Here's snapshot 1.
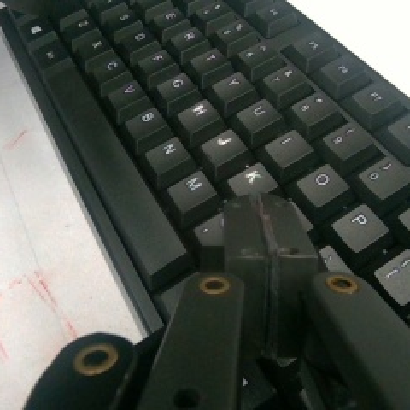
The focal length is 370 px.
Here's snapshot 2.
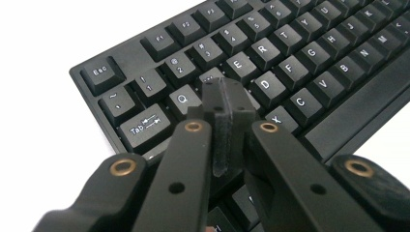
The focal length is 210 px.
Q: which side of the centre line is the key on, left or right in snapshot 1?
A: Right
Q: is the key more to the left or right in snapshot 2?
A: Left
